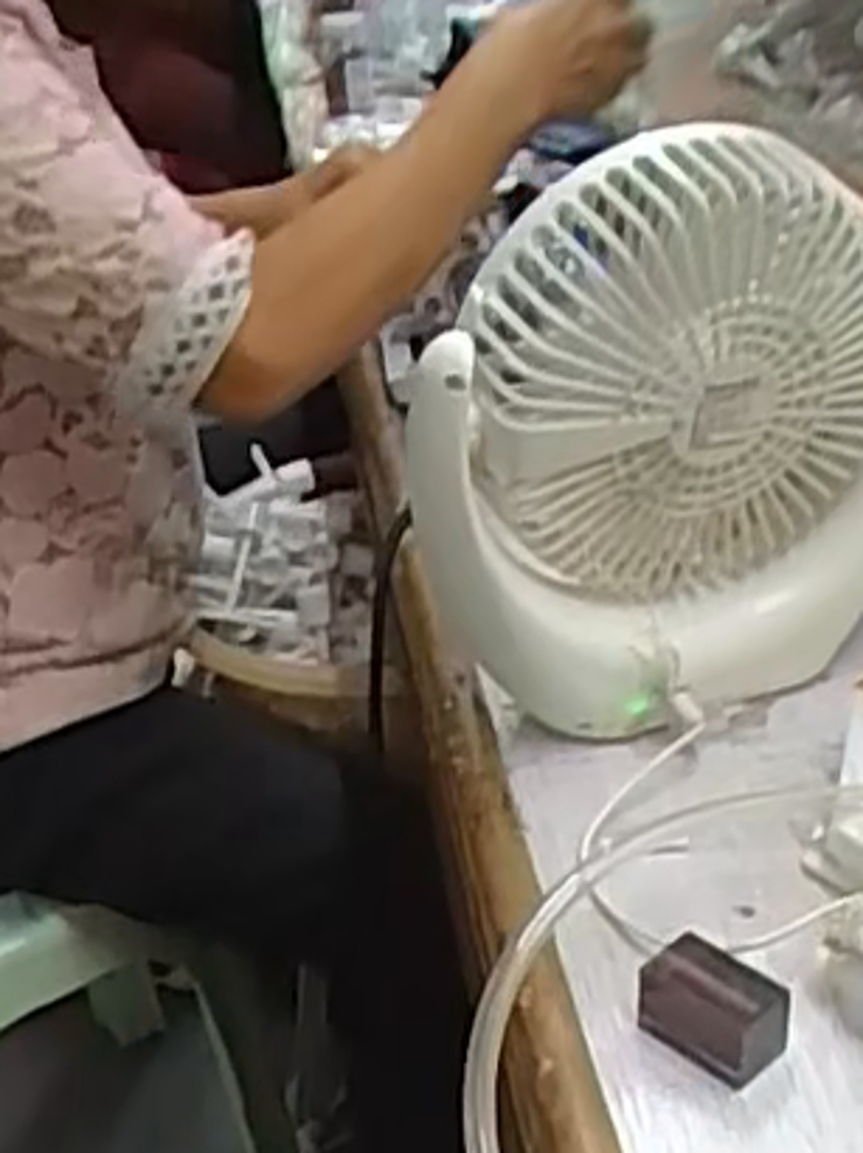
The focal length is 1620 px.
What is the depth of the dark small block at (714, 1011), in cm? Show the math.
Edge pixels: (644, 963), (782, 1053)
Real span ≈ 4.8 cm
Span in pixels = √((782 − 644)² + (1053 − 963)²) = 165 px
Depth = focal length × real span / span in pixels = 1620 × 4.8 / 165 = 47.1 cm
